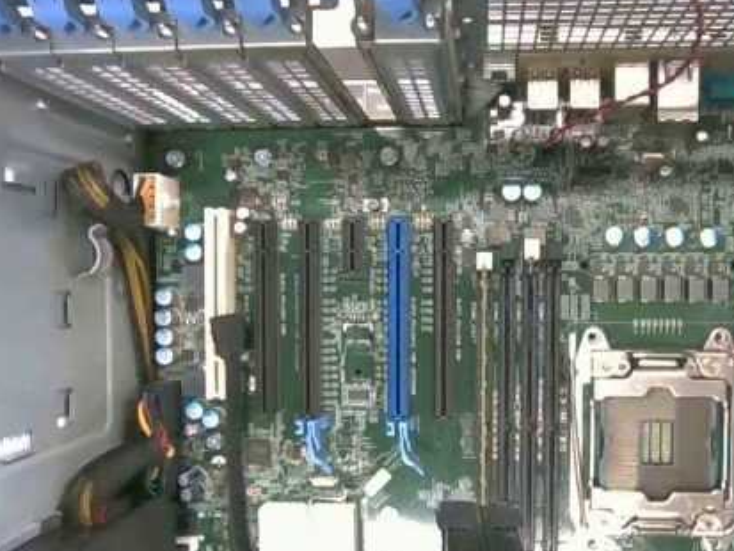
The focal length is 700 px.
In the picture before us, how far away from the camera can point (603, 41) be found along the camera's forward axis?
0.868ft

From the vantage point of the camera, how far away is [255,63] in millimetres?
236

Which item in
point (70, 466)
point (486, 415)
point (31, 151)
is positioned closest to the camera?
point (31, 151)

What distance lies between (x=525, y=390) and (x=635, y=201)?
3.85 inches

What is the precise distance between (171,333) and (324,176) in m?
0.101

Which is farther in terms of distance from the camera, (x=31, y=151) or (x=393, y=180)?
(x=393, y=180)

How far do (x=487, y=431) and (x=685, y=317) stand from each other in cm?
10.2

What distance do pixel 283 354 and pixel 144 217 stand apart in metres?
0.085

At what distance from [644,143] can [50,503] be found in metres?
0.284

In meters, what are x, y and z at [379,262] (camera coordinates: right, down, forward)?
(0.006, -0.006, 0.322)

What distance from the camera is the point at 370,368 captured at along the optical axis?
0.322m

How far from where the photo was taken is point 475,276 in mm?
313

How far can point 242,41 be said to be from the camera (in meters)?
0.221

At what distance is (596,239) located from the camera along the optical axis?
306 millimetres

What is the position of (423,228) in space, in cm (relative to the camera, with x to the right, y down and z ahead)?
(2.6, -2.1, 31.9)

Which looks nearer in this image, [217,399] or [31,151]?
[31,151]

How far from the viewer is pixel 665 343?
0.299 m

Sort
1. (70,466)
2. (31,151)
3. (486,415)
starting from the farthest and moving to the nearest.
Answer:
(486,415)
(70,466)
(31,151)

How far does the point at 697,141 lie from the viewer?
0.976ft

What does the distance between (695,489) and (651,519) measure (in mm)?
24

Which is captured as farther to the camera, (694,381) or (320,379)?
(320,379)

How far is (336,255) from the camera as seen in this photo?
1.070 ft

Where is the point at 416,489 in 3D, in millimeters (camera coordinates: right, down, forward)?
(23, 98, 317)
